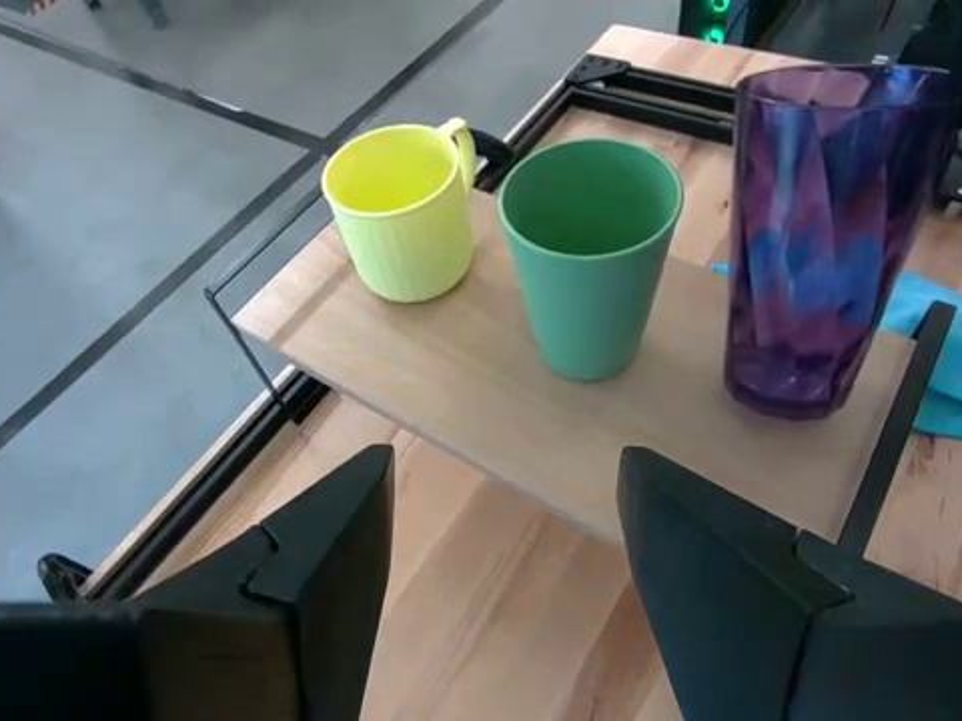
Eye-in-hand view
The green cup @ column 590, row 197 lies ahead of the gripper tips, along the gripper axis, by 10.3 in.
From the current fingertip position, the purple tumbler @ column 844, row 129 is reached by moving 5.0 in right, 2.2 in up and 5.9 in forward.
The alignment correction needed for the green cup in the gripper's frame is 2.3 in right and 0.9 in up.
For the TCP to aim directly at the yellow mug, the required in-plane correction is 2.0 in left and 1.1 in up.
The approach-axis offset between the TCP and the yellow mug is 14.0 in.
